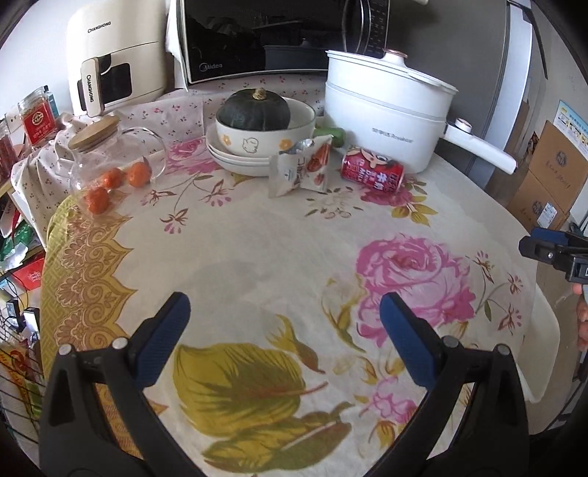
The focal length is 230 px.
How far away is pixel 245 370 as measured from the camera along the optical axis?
153mm

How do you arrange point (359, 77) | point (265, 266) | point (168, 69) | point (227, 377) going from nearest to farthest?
1. point (227, 377)
2. point (265, 266)
3. point (359, 77)
4. point (168, 69)

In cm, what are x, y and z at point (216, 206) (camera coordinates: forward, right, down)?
(27.7, -8.6, -3.2)

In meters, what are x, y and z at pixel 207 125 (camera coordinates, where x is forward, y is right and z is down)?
(0.400, -0.153, -0.212)

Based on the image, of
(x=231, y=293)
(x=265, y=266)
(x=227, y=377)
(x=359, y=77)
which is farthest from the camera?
(x=359, y=77)

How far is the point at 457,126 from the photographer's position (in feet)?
0.955

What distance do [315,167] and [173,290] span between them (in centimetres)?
22.1

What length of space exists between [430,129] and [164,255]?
396mm

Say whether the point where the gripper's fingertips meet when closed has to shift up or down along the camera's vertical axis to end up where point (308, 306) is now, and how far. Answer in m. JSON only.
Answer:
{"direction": "down", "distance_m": 0.033}

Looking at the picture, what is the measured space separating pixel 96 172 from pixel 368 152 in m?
0.465

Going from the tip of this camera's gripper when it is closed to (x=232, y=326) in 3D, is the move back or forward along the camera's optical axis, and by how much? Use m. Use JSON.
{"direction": "forward", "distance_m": 0.047}

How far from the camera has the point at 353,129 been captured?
0.302 m

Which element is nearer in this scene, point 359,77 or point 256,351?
point 256,351

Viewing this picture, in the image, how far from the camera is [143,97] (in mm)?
335

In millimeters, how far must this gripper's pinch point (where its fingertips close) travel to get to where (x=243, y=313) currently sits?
76

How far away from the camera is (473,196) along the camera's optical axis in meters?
0.322

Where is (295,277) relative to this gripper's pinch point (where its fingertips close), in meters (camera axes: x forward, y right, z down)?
(0.083, 0.011, 0.010)

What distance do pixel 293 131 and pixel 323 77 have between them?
297 millimetres

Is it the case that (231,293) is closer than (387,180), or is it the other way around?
(231,293)

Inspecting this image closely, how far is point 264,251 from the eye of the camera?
23.3 cm

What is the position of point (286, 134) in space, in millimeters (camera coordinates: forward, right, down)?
(269, 4, -122)

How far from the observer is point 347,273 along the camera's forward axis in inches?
8.55

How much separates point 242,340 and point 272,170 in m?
0.181

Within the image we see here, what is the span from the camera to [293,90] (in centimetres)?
42.2

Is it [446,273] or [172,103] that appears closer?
[446,273]

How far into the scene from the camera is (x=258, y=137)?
0.867 ft

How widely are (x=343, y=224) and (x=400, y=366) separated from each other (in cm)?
17.0
